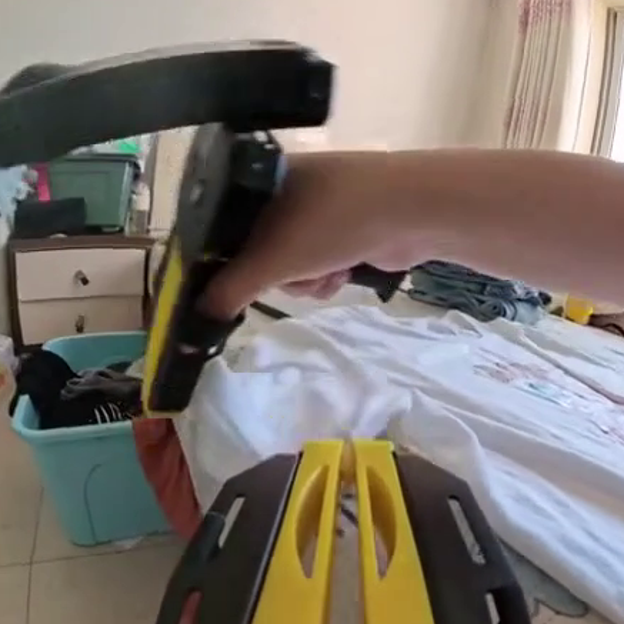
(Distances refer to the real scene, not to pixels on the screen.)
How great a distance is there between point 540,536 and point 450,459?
87mm

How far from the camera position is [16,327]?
5.557 ft

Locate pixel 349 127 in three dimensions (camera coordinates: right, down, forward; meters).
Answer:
(0.251, -1.400, 2.939)

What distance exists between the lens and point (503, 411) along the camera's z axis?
0.345 m

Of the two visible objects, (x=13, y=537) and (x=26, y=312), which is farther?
(x=26, y=312)

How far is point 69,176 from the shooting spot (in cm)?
186.3

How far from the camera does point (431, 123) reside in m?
3.190

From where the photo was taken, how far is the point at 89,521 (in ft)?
2.476

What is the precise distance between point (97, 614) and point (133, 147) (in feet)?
6.910

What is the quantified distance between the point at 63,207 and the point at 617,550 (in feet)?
7.508

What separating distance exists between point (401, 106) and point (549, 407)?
324.1cm

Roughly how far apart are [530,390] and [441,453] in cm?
24.5

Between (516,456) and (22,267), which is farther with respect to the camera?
(22,267)

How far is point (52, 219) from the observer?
1.793 m

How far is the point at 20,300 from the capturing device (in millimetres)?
1666

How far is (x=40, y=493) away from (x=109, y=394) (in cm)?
40.3

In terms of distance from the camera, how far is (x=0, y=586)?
1.969 ft

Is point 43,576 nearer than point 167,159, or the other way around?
point 43,576

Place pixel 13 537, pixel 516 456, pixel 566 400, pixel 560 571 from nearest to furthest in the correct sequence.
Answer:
pixel 560 571 → pixel 516 456 → pixel 566 400 → pixel 13 537

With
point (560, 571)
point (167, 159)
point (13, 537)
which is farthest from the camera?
point (167, 159)

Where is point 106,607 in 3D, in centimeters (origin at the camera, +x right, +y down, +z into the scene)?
(-45.8, 57.9, 62.1)

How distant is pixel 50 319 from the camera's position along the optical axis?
1744 millimetres

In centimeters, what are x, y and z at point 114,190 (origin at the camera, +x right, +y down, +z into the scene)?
(-103.0, -69.0, 201.1)
